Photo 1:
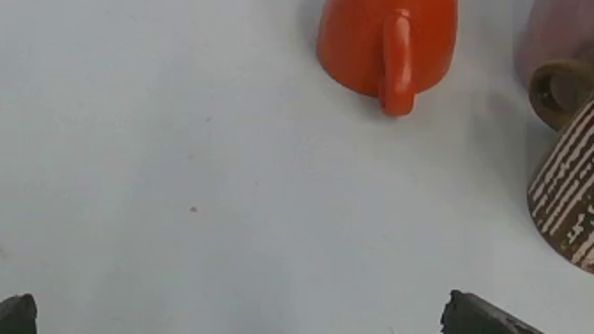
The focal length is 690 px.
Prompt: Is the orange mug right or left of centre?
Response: Right

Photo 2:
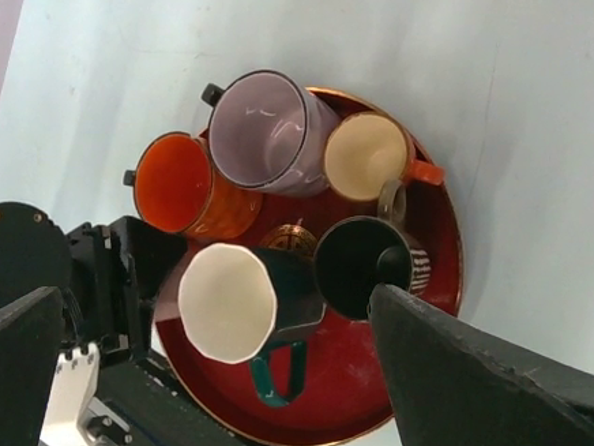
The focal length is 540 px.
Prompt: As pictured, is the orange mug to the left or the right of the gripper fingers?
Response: Left

